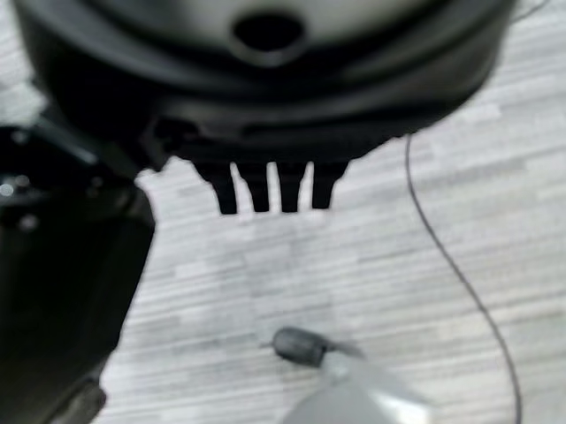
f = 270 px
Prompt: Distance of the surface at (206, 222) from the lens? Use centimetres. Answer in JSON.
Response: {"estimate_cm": 68.4}

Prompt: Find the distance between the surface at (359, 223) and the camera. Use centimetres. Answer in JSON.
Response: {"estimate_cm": 63.7}

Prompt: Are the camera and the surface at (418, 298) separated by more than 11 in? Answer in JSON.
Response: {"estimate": true}

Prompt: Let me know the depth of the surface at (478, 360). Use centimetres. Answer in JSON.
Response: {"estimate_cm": 55.7}

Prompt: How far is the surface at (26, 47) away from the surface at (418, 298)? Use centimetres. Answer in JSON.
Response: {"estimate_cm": 67.3}

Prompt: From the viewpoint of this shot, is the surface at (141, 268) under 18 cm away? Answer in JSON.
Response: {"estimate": true}

